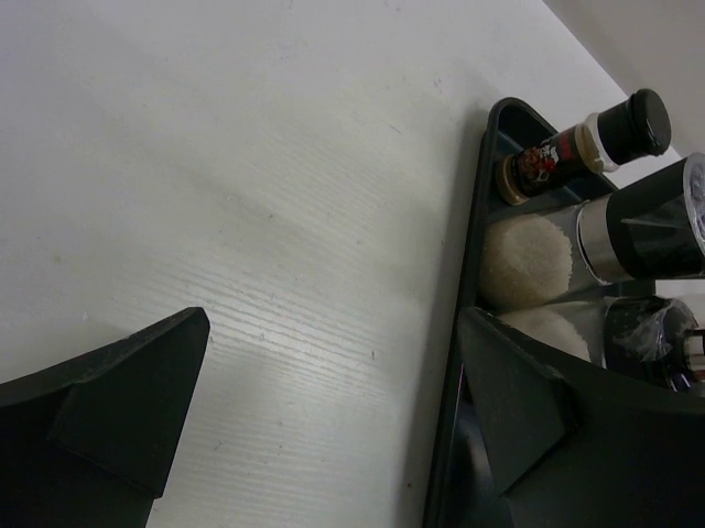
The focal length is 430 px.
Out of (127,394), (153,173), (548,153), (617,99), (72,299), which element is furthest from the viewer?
(617,99)

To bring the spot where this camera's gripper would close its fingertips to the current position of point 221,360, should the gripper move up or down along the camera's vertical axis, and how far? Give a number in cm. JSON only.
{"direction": "down", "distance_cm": 2.4}

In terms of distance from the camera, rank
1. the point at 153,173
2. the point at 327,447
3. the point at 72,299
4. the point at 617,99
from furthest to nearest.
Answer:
the point at 617,99
the point at 327,447
the point at 153,173
the point at 72,299

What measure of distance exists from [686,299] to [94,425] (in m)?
0.581

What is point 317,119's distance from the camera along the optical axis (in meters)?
0.250

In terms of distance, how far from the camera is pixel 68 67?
182 mm

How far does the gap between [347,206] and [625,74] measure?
0.498 metres

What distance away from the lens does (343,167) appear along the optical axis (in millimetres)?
254

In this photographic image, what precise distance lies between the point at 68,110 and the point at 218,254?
8.6 centimetres

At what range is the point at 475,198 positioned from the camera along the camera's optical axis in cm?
29.9

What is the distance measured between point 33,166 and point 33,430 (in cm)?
14.1

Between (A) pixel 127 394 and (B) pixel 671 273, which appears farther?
(B) pixel 671 273

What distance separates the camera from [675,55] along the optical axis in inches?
19.59

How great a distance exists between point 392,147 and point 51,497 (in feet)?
0.827

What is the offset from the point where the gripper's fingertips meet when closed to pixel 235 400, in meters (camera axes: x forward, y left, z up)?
(0.043, 0.044, -0.042)

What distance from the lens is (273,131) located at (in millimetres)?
232

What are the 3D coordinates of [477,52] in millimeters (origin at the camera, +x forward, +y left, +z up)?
(358, -112, 184)

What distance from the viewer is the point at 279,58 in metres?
0.244

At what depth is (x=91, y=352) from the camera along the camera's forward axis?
0.329 ft

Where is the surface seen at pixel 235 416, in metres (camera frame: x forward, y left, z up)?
(0.191, 0.049, -0.065)

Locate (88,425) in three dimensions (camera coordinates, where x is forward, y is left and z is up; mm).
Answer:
(83, 50, -30)

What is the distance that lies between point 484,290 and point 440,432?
0.099 m

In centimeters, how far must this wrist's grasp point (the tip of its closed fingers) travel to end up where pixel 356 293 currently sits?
9.2

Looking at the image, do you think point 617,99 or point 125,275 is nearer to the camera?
point 125,275

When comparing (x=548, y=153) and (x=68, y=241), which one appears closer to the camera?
(x=68, y=241)

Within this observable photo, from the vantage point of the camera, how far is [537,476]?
9.0 cm

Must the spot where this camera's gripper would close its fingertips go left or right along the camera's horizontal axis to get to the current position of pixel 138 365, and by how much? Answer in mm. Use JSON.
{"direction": "left", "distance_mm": 45}
